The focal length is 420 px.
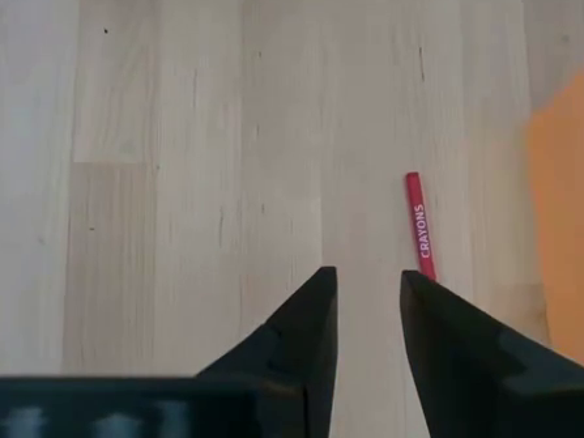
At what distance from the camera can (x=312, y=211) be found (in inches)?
9.93

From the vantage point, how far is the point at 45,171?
0.807 ft

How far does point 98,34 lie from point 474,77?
0.23 metres

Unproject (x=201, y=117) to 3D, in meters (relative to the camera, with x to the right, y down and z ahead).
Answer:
(-0.052, -0.060, 0.254)

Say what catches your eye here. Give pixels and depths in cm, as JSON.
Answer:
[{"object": "small red crayon", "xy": [421, 228], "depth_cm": 25.3}]

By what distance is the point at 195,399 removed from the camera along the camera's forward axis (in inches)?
1.38

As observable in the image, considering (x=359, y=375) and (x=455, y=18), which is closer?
(x=359, y=375)

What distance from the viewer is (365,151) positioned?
0.845 feet

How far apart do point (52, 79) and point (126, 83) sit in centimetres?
4.0

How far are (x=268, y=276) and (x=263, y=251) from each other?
0.01 metres

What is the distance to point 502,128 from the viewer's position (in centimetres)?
26.4

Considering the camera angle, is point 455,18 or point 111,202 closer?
point 111,202

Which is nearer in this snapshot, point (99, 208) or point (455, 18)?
point (99, 208)

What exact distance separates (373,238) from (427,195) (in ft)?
0.14

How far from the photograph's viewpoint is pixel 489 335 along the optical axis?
0.07 metres

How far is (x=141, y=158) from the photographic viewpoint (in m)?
0.25

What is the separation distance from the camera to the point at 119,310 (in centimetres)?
24.1

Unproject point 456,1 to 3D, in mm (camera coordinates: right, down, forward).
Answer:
(109, -144, 271)
